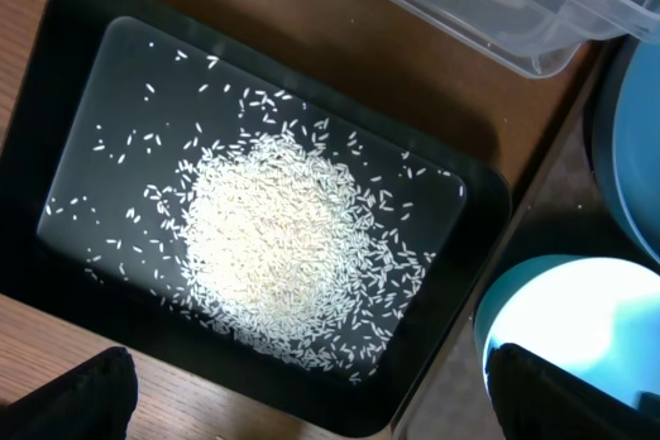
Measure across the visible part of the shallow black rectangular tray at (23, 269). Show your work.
True size ≈ 27.6 cm
Edge pixels: (11, 118), (459, 310)
Size in pixels = sqrt((459 - 11)^2 + (310 - 118)^2) = 487 px
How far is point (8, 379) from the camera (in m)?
0.296
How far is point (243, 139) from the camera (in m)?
0.256
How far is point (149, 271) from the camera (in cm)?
27.5
